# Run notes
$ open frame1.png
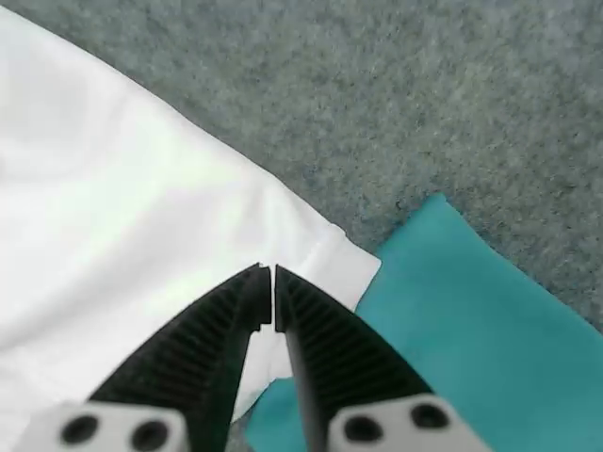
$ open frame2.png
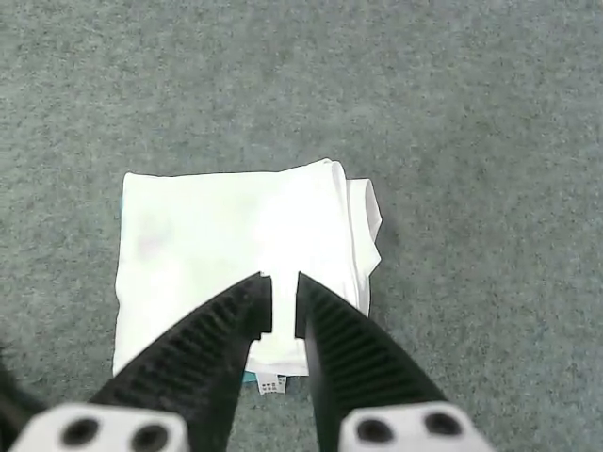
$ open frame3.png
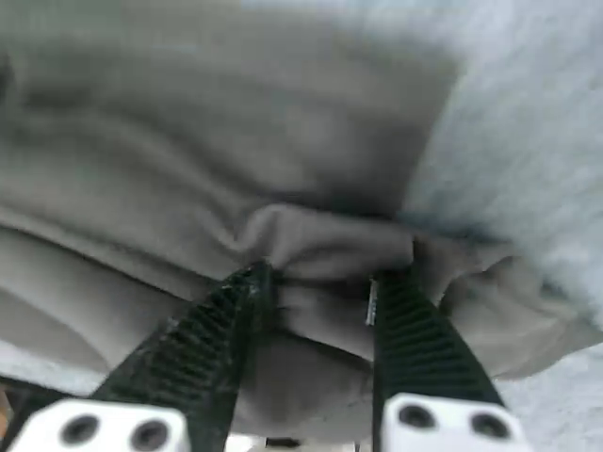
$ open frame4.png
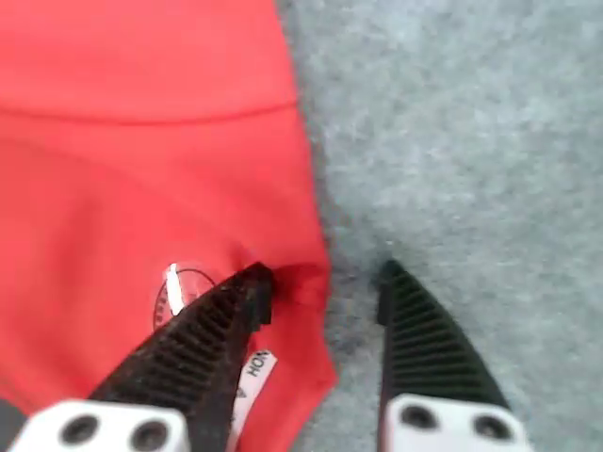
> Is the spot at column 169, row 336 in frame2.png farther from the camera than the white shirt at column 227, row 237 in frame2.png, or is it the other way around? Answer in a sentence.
That would be the white shirt at column 227, row 237 in frame2.png.
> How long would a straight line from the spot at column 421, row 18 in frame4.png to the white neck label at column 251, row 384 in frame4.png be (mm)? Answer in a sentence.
The distance is about 109 millimeters.
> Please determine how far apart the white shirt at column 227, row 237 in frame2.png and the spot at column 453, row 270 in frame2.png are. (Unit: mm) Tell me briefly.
About 182 millimeters, straight-line.
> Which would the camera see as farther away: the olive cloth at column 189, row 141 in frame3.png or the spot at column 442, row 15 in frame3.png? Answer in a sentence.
My answer is the olive cloth at column 189, row 141 in frame3.png.
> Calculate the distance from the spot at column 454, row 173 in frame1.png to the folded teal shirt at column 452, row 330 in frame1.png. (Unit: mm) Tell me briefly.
About 68 millimeters apart.
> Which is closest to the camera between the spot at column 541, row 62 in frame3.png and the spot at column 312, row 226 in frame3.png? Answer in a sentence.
The spot at column 541, row 62 in frame3.png is closer to the camera.
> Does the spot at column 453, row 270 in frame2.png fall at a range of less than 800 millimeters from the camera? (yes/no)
yes
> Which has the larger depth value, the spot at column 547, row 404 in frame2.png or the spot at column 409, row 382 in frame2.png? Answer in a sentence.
That would be the spot at column 547, row 404 in frame2.png.
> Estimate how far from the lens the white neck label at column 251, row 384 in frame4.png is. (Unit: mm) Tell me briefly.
About 133 millimeters from the camera.
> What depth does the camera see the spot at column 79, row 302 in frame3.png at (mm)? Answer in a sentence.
That's 145 millimeters.
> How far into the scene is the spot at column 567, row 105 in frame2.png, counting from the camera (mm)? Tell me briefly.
Depth: 383 millimeters.
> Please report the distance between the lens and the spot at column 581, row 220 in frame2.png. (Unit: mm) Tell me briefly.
Maybe 363 millimeters.
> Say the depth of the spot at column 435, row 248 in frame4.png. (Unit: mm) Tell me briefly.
Maybe 113 millimeters.
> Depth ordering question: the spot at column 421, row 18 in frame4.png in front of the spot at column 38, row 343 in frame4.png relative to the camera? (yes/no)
yes
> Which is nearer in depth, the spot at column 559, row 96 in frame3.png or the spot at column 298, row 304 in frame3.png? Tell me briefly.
The spot at column 559, row 96 in frame3.png, I think.
